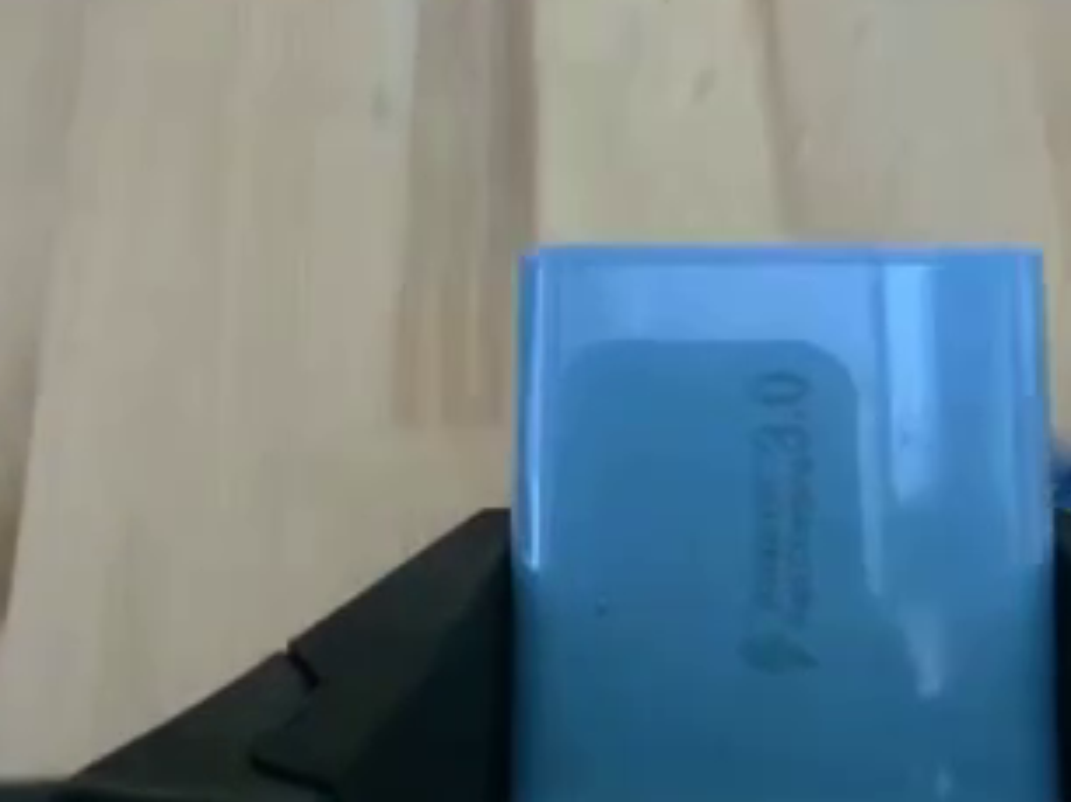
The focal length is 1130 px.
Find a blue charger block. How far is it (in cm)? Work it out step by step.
Location: (785, 523)
Edges: (516, 588), (1051, 588)
Size in pixels = 1051 − 516 = 535 px
Actual size ≈ 4.2 cm
Depth = focal length × actual size ÷ size in pixels = 1130 × 4.2 ÷ 535 = 8.9 cm
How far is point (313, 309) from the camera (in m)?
0.207
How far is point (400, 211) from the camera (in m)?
0.212
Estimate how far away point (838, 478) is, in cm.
8.8
